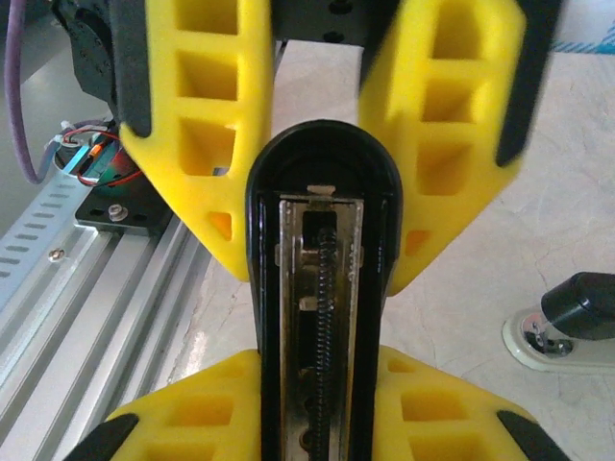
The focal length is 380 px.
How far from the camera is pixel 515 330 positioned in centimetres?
22.7

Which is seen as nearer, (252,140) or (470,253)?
(252,140)

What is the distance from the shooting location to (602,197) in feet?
0.994

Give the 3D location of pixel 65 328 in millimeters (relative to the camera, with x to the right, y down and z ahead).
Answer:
(-149, 61, 236)

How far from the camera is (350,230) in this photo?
0.065 metres

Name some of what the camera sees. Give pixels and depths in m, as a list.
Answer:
- spring (324, 288): 0.066 m
- stapler (322, 178): 0.068 m

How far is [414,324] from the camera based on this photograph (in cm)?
23.4

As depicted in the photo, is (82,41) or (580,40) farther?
(580,40)

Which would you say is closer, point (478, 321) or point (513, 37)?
point (513, 37)

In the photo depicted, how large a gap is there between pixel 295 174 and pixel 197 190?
1.9cm

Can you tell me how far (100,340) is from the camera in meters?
0.230

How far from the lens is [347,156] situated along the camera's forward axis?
67 millimetres

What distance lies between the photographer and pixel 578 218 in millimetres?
289

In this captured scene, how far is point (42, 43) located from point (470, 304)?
541mm

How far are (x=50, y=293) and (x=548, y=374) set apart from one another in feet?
1.031

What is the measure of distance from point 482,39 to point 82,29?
247 millimetres

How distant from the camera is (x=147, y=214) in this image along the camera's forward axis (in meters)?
0.285

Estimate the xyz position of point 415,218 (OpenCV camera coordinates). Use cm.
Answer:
(2.2, -0.3, 7.4)
